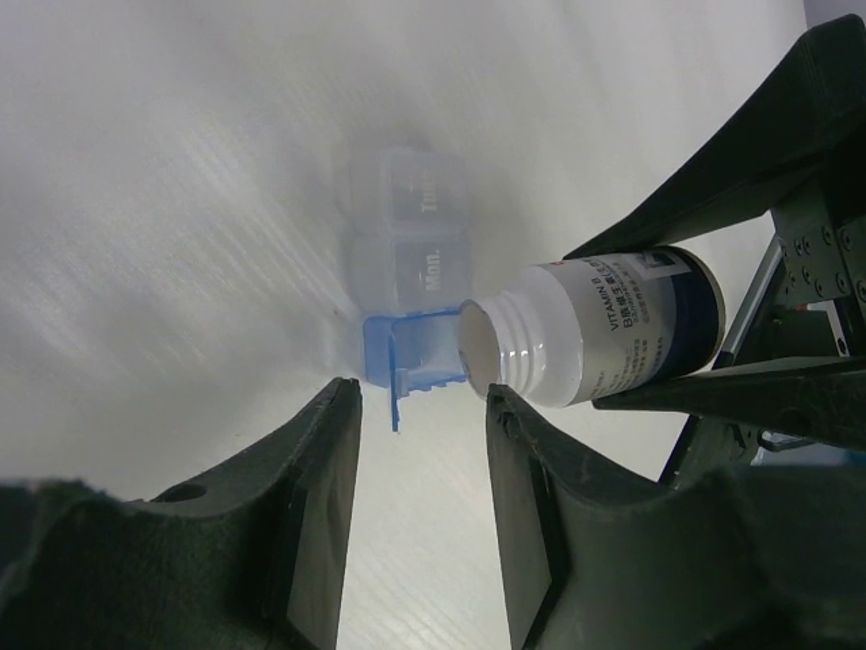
How wide does the bottle @ (590,328) measure?
Answer:
4.6 centimeters.
Looking at this picture, how long is the bottle @ (590,328)?
Answer:
9.1 centimeters.
What depth would a depth sensor at the camera report for the bottle @ (590,328)?
Answer:
16.4 centimeters.
